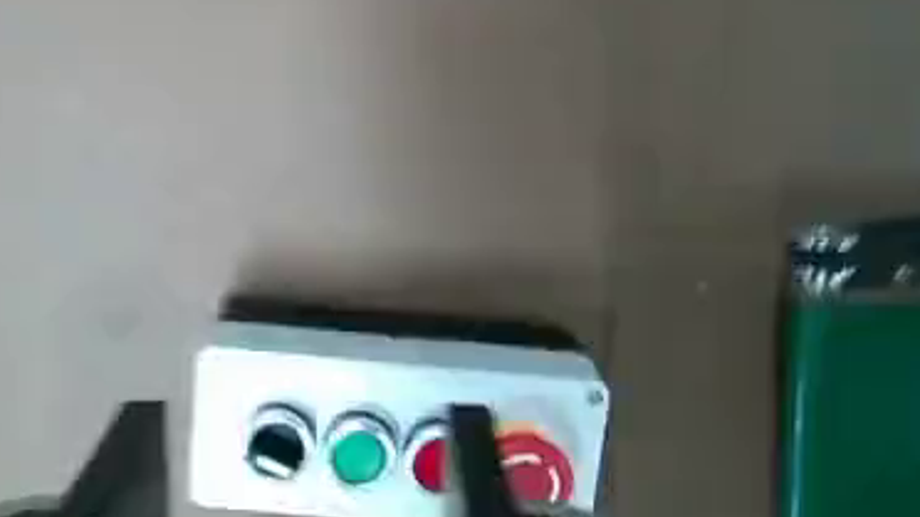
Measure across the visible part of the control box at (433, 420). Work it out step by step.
True size ≈ 16.9 cm
Opposite edges: (195, 399), (601, 436)
Size in pixels = √((601 - 195)² + (436 - 399)²) = 408 px
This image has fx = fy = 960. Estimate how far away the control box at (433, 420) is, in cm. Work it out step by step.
Distance = focal length × true size / size in pixels = 960 × 16.9 / 408 = 39.8 cm
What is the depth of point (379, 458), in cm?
38.8
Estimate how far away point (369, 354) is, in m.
0.401
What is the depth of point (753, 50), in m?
0.439
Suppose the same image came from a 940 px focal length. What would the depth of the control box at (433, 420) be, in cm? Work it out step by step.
Distance = focal length × true size / size in pixels = 940 × 16.9 / 408 = 38.9 cm
